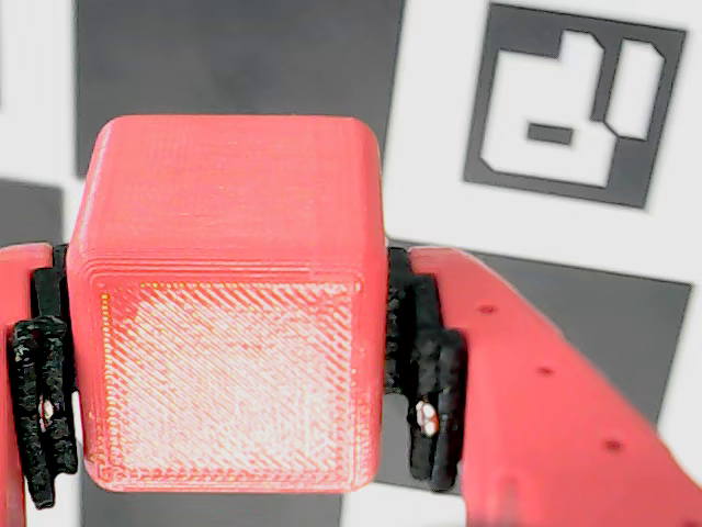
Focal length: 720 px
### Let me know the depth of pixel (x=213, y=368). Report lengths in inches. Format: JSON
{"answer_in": 3.8}

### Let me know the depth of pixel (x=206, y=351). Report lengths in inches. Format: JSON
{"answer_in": 3.7}

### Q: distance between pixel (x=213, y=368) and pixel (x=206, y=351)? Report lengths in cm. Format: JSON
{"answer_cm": 0.3}

